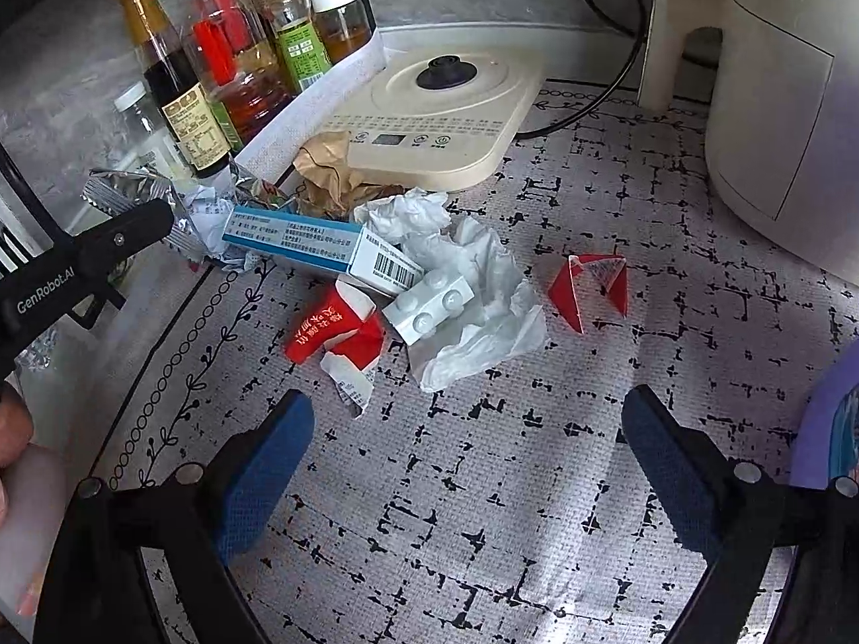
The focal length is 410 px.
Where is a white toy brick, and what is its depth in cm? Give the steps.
Position in the image: (430, 308)
Edges: (395, 330), (465, 276)
Apparent size = √((465 - 395)² + (330 - 276)²) = 88 px
Real size ≈ 4.2 cm
Depth = focal length × real size / apparent size = 410 × 4.2 / 88 = 19.6 cm
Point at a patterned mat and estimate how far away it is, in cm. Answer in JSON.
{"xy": [533, 483], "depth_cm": 15.8}
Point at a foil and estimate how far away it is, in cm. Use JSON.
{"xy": [129, 196], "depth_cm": 13.9}
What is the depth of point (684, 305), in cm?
19.8
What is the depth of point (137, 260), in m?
0.278
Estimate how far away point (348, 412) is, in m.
0.192
